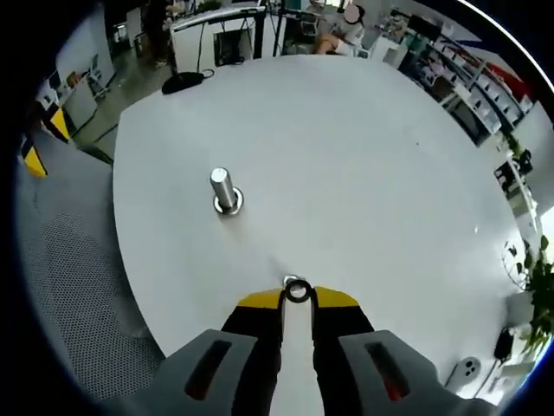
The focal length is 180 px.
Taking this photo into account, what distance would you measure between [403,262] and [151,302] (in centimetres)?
33.1

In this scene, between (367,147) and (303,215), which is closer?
(303,215)

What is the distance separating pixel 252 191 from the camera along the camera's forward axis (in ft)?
0.741

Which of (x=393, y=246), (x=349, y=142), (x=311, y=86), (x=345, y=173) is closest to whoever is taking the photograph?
(x=393, y=246)

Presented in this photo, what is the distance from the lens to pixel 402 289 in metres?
0.197

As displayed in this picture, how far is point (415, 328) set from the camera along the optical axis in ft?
0.573

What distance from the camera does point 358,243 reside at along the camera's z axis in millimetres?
217

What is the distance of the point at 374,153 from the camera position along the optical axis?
0.953 ft

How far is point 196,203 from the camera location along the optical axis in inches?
8.23

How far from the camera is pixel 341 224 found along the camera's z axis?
8.83 inches

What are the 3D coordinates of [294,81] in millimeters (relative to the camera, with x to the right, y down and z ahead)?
(11, -309, 367)

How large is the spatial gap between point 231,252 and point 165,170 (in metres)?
0.163

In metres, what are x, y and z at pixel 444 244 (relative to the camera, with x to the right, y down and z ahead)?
(0.275, 0.064, 0.237)

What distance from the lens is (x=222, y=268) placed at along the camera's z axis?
0.600 ft

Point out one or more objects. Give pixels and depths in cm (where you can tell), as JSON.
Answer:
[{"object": "smaller threaded stud", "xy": [293, 281]}, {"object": "larger threaded stud", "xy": [223, 188], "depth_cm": 16.2}]

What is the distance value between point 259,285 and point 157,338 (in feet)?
0.495

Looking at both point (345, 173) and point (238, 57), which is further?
point (238, 57)

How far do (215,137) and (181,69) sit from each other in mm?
2193
